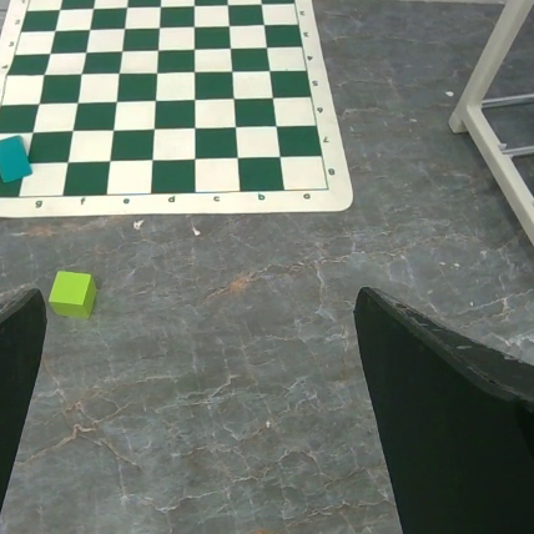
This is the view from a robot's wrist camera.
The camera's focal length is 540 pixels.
### Viewed upside down, would the green cube at 71,300 look lower in the photo than the teal block at 9,150?
no

### If the camera turned toward the teal block at 9,150 and badly overshot, from which edge of the view would the teal block at 9,150 leave, left or right?
right

